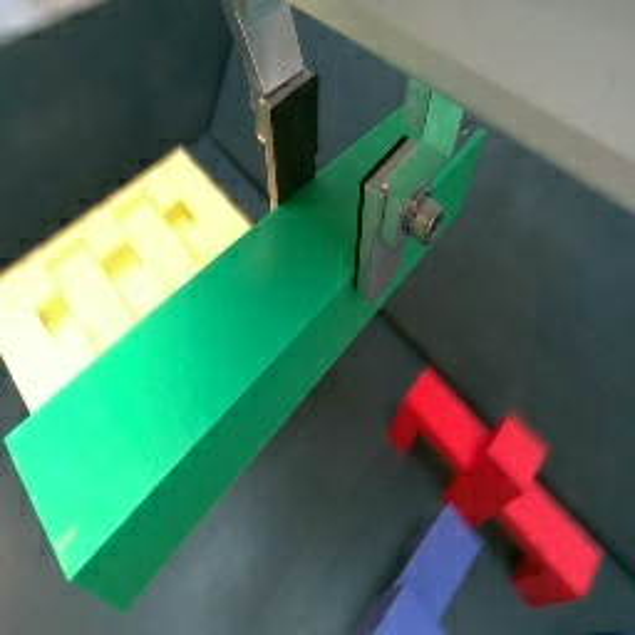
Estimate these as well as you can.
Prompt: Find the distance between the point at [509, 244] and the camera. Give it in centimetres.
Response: 35.7

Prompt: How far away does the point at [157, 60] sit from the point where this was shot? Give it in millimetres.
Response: 450

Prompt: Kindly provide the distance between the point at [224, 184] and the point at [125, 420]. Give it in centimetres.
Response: 42.1

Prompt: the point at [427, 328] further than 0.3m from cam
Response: yes

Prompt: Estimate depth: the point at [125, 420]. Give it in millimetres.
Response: 113

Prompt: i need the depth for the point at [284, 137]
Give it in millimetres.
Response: 147

